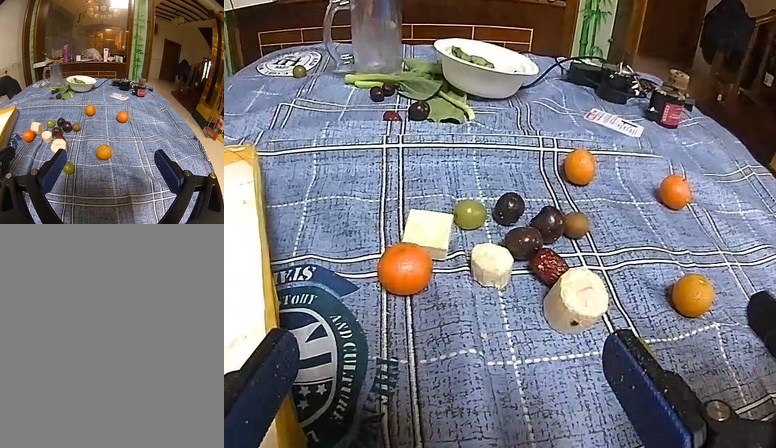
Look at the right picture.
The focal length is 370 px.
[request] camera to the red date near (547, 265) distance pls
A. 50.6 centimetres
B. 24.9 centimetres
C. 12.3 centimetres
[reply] B
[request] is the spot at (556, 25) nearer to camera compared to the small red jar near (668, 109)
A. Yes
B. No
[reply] B
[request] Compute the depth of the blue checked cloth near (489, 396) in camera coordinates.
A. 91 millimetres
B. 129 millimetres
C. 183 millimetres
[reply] C
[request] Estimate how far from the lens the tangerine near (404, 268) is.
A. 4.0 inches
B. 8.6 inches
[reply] B
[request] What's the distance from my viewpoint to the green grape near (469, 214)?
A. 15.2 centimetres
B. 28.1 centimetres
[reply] B
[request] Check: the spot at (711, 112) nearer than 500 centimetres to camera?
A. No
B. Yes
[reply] B
